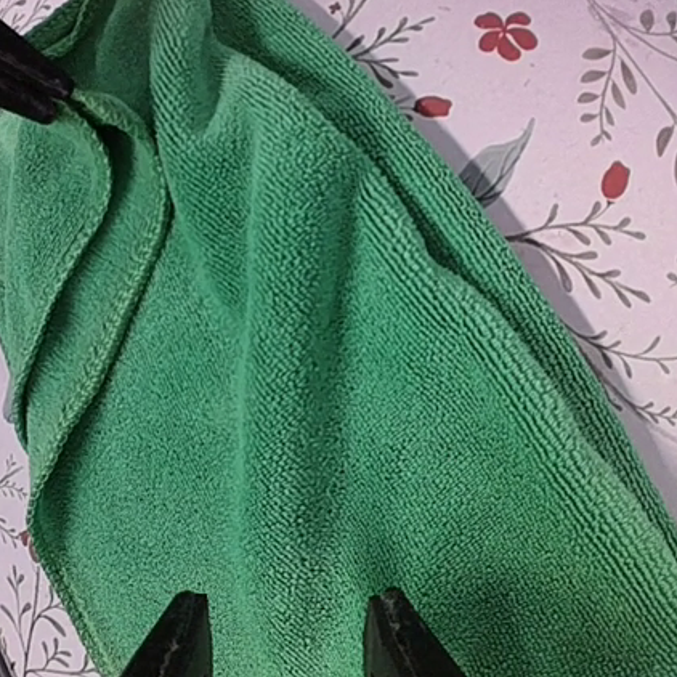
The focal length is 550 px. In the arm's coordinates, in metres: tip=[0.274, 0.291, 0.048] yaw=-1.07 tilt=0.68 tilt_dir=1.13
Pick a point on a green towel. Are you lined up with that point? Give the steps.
Green towel: at (304, 397)
Where the gripper would land, going straight down: (331, 575)
Error right in the image ≈ -0.003 m
Error up in the image ≈ 0.040 m
Image right, in the arm's axes = (cos(yaw), sin(yaw)) = (cos(-1.07), sin(-1.07)) = (0.480, -0.877)
Image up, in the arm's axes = (-sin(yaw), cos(yaw)) = (0.877, 0.480)
Move = error right * image right + error up * image up = -0.003 * (0.480, -0.877) + 0.040 * (0.877, 0.480) = (0.034, 0.022) m
Goal = tip + move = (0.274, 0.291) + (0.034, 0.022) = (0.308, 0.313) m
Length of the move = sqrt(0.034^2 + 0.022^2) = 0.040 m
Lined up (within 0.02 m)? 0.040 >= 0.02, so no
